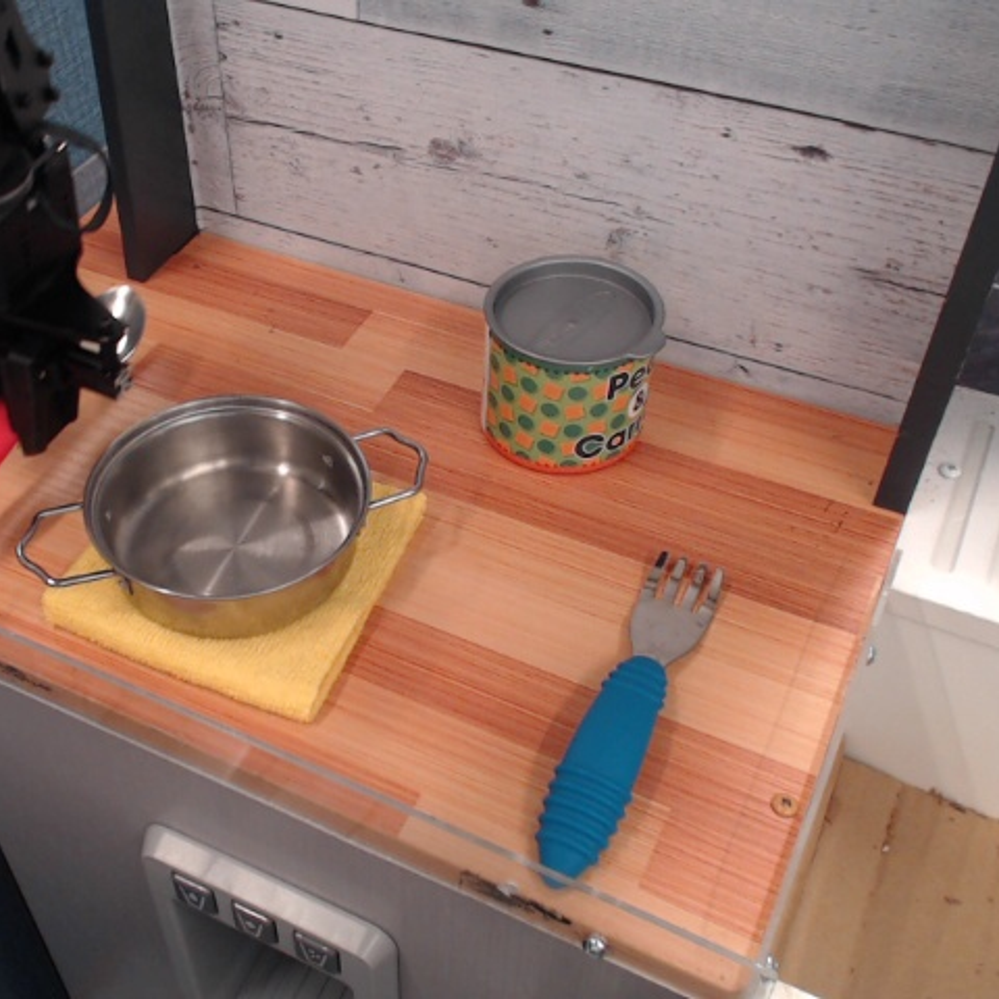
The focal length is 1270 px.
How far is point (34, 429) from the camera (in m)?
0.46
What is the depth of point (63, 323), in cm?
42.5
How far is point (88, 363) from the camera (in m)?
0.44
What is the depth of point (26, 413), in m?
0.45
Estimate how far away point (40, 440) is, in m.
0.46
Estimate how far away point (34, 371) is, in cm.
43.6
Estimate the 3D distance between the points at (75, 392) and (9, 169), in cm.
9.5
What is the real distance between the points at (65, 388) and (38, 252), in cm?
5.9
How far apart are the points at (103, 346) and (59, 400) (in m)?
0.05
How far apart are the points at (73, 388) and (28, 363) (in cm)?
3.8
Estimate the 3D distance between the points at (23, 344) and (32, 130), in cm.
7.6
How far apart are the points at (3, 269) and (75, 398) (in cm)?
7.0
